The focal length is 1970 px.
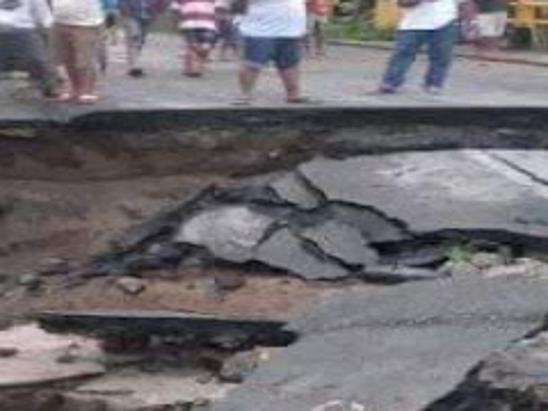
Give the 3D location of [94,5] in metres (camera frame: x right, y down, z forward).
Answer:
(-1.33, -1.49, 14.60)

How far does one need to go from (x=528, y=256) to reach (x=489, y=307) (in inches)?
89.6

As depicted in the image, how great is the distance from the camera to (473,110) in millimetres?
13200

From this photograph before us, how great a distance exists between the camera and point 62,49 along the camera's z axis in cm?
1437

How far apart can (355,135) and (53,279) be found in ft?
7.60

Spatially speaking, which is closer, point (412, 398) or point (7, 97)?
point (412, 398)

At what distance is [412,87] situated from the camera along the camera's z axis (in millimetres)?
16515

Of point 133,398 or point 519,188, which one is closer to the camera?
point 133,398

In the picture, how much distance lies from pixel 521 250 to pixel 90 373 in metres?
2.37

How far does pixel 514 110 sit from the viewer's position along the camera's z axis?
522 inches

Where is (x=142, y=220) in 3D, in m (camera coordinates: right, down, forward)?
(-0.85, 0.10, 12.74)

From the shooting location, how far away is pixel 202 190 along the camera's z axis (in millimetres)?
12523

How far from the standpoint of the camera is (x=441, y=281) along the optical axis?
837 centimetres

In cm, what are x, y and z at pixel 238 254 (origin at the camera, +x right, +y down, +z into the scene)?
(-20, 28, 1131)

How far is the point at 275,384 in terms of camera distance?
694 centimetres

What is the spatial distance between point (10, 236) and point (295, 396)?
258 inches

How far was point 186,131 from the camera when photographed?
43.4 ft

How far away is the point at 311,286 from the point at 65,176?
3.29m

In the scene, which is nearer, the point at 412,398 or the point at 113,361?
the point at 412,398

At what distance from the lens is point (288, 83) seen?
47.0 feet

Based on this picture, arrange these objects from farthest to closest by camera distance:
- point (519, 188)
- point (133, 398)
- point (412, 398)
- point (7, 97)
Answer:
point (7, 97) > point (519, 188) > point (133, 398) > point (412, 398)

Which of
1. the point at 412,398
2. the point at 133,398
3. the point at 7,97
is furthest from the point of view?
the point at 7,97

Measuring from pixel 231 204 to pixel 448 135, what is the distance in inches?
70.8
